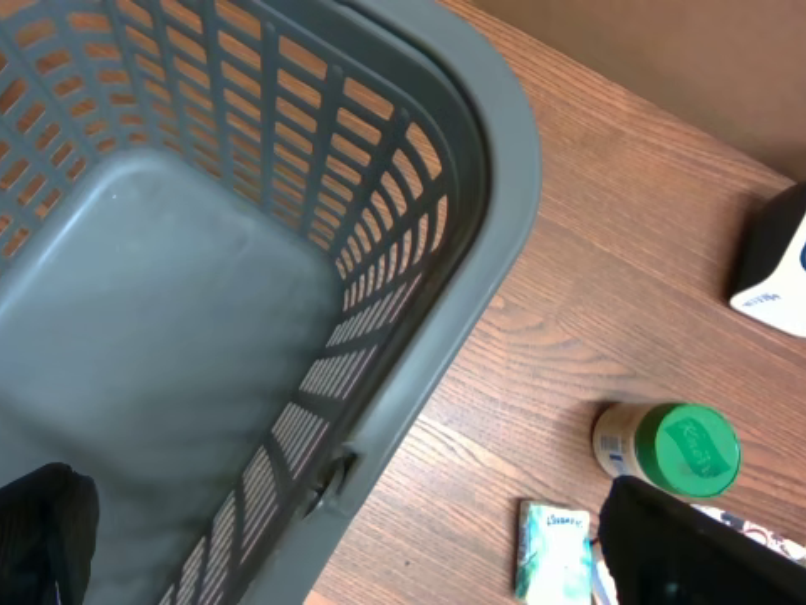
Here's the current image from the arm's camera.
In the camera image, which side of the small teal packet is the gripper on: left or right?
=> Left.
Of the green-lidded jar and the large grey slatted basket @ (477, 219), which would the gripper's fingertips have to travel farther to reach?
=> The green-lidded jar.
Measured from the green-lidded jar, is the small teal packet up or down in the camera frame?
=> Down.
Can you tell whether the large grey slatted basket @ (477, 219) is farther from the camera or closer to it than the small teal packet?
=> Closer.
